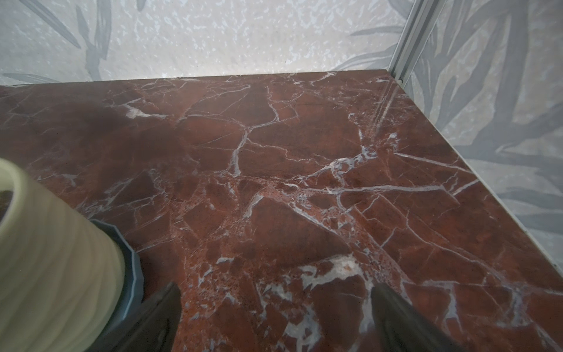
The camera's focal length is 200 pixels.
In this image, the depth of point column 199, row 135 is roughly twenty-seven centimetres.
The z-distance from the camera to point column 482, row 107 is twenty-seven centimetres.
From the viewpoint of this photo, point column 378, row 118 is twenty-nine centimetres away.
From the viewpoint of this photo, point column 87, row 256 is twelve centimetres away.
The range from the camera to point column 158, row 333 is eight centimetres.
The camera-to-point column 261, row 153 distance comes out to twenty-five centimetres.
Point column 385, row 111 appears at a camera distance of thirty centimetres.
